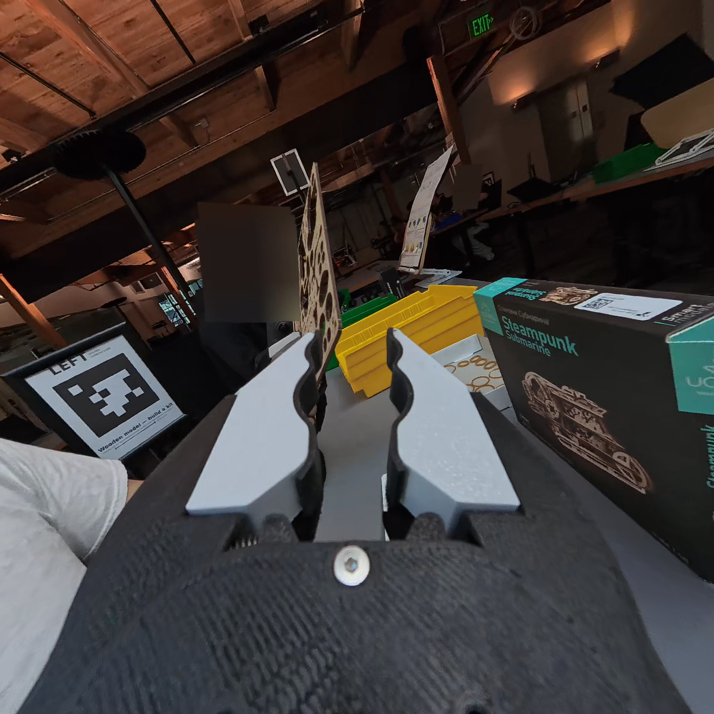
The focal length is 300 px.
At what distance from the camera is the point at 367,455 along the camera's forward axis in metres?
0.430

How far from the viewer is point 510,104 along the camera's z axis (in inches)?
187.93

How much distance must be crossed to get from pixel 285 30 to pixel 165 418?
4.064 metres

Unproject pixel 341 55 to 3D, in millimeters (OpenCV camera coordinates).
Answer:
(-216, -4213, 4187)

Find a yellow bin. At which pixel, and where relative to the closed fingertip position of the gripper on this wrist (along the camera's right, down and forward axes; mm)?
[435, 326], offset (149, -44, 410)

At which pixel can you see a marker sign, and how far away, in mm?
(104, 394), 740 mm

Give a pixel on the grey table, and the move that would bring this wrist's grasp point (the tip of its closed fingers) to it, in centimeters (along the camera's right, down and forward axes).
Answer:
[347,444], offset (-1.3, 15.3, 32.5)

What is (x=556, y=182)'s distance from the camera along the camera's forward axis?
2099mm

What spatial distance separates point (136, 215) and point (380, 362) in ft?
5.742

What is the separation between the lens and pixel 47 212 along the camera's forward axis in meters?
4.471

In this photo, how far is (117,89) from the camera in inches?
125.98

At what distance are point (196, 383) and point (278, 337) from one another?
3.737 feet

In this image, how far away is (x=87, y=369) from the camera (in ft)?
2.358

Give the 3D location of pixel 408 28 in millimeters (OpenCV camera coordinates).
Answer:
(708, -4489, 4088)

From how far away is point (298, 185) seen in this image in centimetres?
261.5

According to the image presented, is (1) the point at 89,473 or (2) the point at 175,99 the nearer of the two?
(1) the point at 89,473

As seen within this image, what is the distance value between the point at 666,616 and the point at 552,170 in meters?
6.475

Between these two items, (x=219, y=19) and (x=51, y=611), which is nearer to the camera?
(x=51, y=611)

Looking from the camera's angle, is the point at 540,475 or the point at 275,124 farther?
the point at 275,124

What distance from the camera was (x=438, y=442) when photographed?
0.254 feet
